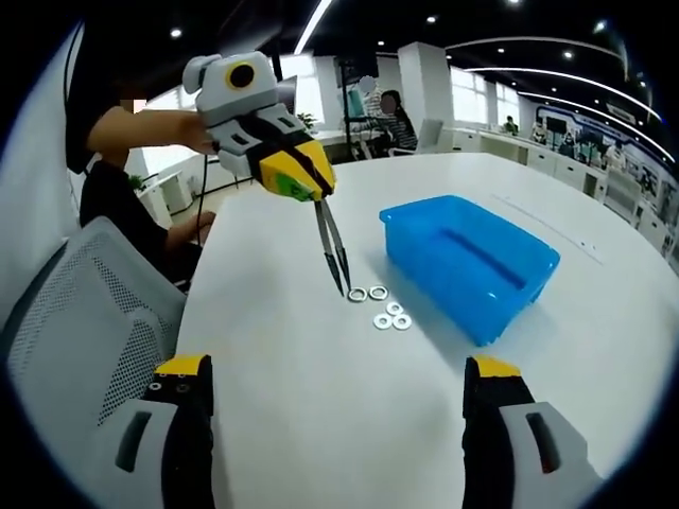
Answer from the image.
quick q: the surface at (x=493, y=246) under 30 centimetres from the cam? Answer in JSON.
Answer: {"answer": true}
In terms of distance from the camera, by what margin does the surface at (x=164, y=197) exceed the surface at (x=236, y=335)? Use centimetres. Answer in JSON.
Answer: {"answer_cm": 279.0}
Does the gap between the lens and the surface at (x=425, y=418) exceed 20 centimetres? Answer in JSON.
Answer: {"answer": false}
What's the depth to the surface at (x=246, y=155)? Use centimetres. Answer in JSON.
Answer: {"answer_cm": 14.2}
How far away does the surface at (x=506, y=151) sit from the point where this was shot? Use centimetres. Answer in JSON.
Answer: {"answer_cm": 225.8}
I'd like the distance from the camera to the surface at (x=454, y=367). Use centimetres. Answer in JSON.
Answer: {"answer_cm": 13.4}
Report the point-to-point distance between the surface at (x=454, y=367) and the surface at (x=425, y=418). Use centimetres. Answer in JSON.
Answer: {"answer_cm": 4.5}
